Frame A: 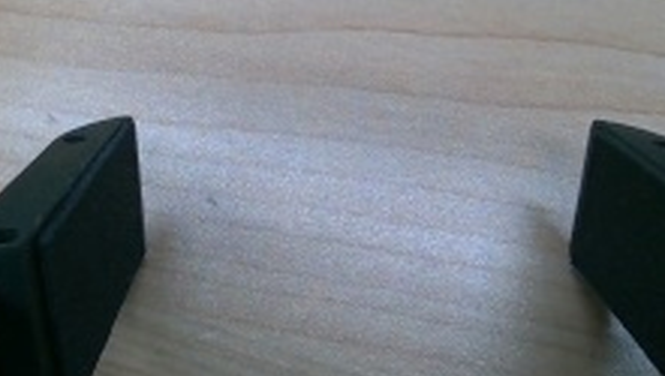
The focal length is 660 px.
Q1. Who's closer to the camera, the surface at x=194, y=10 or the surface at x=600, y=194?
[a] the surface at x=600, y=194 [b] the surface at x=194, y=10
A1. [a]

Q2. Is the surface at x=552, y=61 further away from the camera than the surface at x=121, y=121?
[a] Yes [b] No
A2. [a]

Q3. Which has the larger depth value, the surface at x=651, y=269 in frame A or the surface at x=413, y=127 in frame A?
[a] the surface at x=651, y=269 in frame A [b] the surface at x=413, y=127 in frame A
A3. [b]

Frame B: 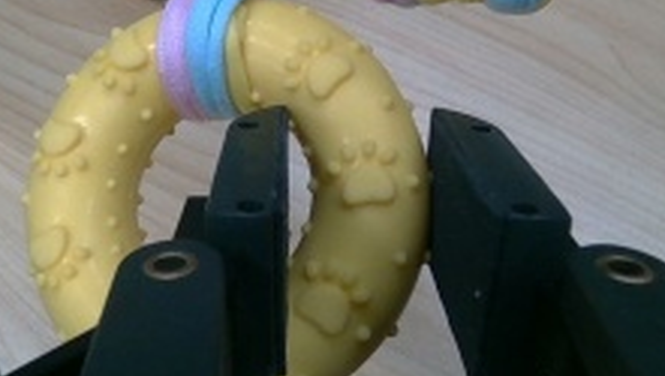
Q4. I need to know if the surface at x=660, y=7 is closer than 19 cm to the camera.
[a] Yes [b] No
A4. [b]

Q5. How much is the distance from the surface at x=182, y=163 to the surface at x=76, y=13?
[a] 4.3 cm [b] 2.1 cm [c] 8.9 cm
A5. [c]

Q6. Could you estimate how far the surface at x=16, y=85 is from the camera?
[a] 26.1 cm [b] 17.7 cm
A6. [a]

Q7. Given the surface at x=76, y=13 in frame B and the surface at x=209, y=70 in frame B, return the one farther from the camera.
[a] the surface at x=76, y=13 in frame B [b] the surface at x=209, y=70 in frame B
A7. [a]

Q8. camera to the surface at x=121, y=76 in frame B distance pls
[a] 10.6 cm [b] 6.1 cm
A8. [a]

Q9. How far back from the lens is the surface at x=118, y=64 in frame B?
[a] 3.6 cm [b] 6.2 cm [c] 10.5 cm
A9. [c]

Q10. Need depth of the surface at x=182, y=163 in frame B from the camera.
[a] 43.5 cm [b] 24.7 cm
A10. [b]

